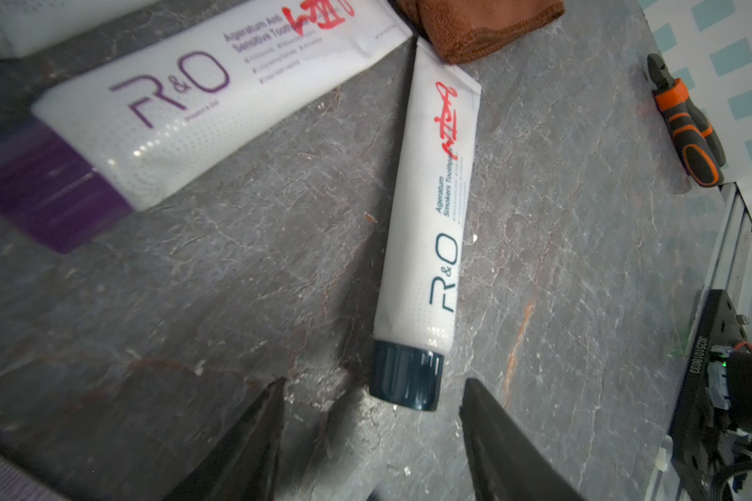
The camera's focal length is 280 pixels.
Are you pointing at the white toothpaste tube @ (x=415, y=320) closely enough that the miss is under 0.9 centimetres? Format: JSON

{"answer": false}

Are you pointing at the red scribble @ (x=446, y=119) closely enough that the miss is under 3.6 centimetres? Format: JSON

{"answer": false}

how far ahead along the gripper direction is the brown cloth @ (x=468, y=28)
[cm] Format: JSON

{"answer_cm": 11.6}

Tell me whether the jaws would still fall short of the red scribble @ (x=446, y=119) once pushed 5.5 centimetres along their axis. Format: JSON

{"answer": true}

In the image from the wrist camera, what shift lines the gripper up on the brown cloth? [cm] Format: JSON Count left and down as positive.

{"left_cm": -5.2, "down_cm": -11.6}

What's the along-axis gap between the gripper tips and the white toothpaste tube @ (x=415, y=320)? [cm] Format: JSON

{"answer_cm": 2.3}

